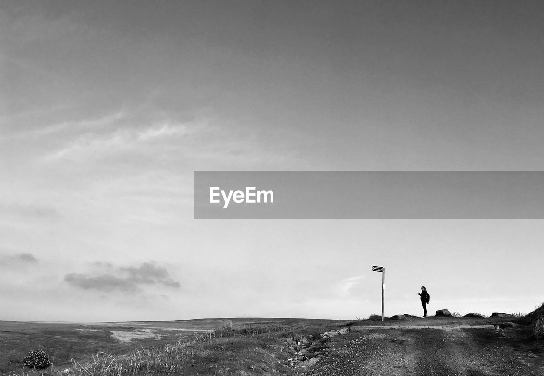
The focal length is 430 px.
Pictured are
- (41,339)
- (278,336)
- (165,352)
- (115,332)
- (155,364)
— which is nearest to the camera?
(155,364)

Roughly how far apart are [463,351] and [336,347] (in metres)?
6.95

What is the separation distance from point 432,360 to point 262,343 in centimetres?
970

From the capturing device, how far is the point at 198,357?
21.1m

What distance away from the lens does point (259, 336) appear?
30.4m

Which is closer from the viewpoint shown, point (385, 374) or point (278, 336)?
point (385, 374)

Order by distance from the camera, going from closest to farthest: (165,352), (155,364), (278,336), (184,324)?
(155,364) < (165,352) < (278,336) < (184,324)

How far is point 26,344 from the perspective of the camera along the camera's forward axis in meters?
34.1

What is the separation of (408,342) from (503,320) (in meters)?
13.7

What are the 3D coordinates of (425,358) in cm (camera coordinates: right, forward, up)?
(789, 2191, -881)

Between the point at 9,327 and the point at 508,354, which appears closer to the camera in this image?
the point at 508,354

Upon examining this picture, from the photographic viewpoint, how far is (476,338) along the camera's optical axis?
86.5 ft

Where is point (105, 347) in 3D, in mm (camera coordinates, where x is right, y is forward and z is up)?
(-14299, 37670, -13789)

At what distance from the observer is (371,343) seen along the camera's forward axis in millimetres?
25383

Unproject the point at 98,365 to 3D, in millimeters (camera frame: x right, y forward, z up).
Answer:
(-8159, 20643, -8385)

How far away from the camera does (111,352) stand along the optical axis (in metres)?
33.0

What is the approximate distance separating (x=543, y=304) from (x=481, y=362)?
57.8ft

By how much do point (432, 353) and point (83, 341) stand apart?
30.1 meters

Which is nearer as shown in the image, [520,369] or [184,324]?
[520,369]

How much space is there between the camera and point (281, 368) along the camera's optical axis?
20754 mm

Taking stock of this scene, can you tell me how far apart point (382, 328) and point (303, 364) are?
10.4 meters

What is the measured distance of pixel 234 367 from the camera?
754 inches

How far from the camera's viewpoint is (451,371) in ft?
64.5
